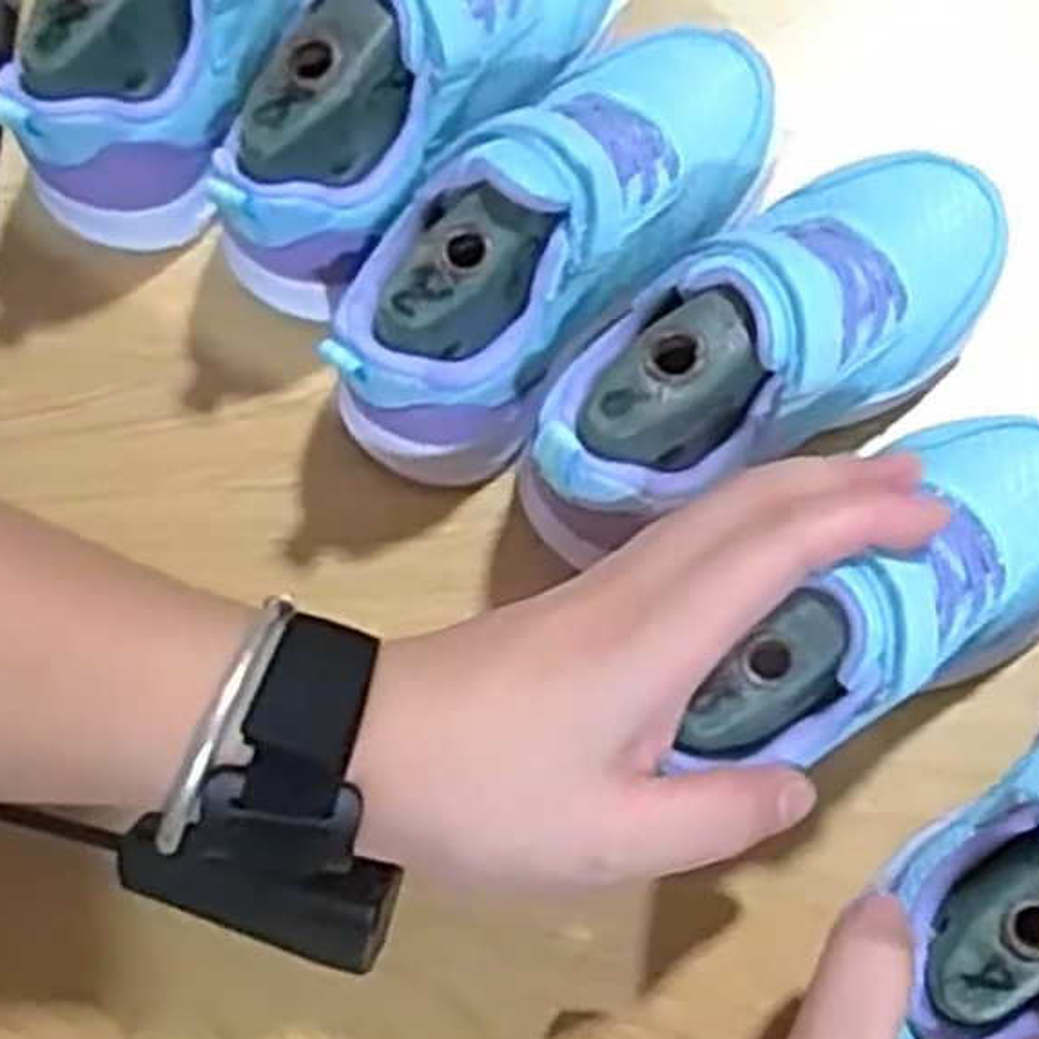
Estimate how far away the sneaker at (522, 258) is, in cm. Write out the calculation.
Edges: (735, 33), (358, 448)
Actual size across the view ≈ 16.7 cm
Size in the image = √((735 - 358)² + (448 - 33)²) = 561 px
Focal length ≈ 1380 px
Depth = focal length · actual size / size in the image = 1380 · 16.7 / 561 = 41.1 cm
